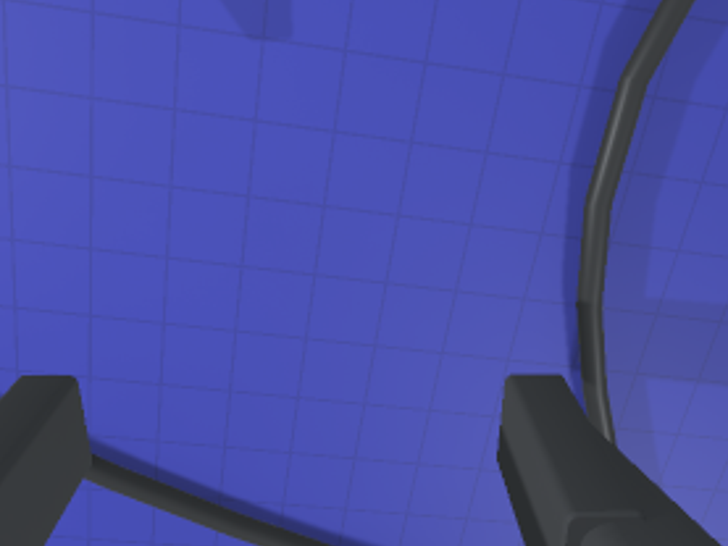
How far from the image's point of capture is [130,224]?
14.7cm

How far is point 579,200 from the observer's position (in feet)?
0.50

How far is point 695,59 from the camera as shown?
139mm

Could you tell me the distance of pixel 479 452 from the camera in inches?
7.16

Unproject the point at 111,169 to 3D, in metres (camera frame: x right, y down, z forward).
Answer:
(-0.061, -0.026, 0.141)

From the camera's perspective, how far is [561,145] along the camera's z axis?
0.478ft

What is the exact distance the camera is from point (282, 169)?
0.14 meters

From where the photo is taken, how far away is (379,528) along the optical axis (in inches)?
7.52

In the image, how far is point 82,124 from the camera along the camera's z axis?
13.6cm

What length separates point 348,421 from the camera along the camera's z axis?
0.17 metres
